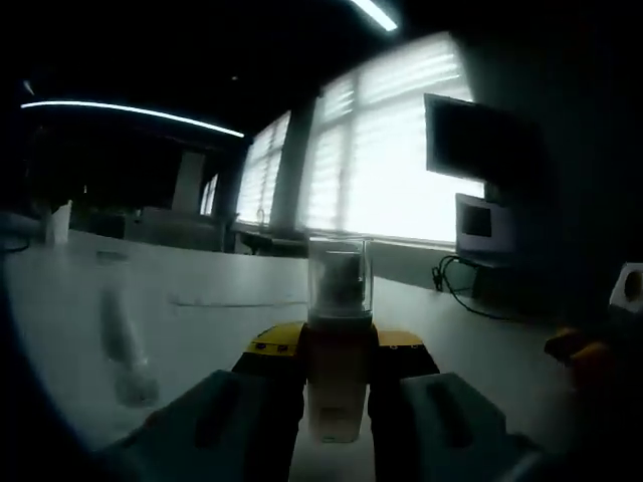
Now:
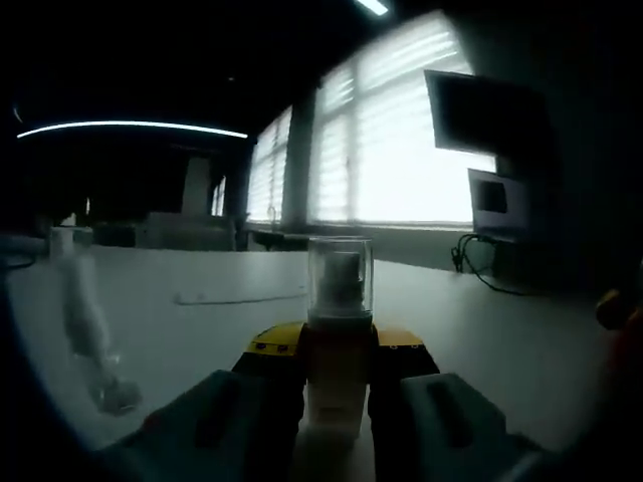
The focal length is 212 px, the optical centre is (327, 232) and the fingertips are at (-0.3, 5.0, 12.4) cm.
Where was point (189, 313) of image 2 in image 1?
[184, 314]
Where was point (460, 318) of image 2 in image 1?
[438, 337]
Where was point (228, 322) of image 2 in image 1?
[222, 325]
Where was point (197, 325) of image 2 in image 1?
[193, 326]
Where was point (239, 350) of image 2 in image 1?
[238, 352]
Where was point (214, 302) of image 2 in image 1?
[207, 305]
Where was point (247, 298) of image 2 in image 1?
[239, 303]
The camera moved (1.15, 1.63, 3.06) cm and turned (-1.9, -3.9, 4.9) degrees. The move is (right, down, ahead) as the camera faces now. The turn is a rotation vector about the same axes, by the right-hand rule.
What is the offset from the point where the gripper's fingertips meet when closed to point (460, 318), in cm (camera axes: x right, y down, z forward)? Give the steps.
Match in image 1: (438, 337)
Lens distortion: too large to triangulate
Depth ~ 25.5 cm
Right of the camera ~ 20.2 cm
Down from the camera ~ 13.2 cm
From the fingertips = (right, down, depth) - fingertips = (20.2, 13.2, 25.5) - (-0.3, 5.0, 12.4) = (20.5, 8.2, 13.1) cm
Between the fingers? no
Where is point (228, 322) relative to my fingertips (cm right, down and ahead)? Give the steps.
Match in image 1: (222, 325)
Lens distortion: large, but it mostly cancels out here
Corrected for the turn = (222, 325) rotated by (1.9, 3.9, -4.9) degrees = (248, 322)
Disparity in x = 248 - 228 = 20 px
Pixels from centre = 248 - 327 = -79 px
Depth = (focal length * move right - pixels from centre * move ahead) / disparity = (212 * 1.15 - (-79) * 3.06) / 20 = (243.8 - (-241.74)) / 20 = 485.54 / 20 = 24.3 cm
Right of the camera ~ -13.2 cm
Down from the camera ~ 12.2 cm
From the fingertips = (right, down, depth) - fingertips = (-13.2, 12.2, 24.3) - (-0.3, 5.0, 12.4) = (-12.9, 7.2, 11.9) cm
Between the fingers? no
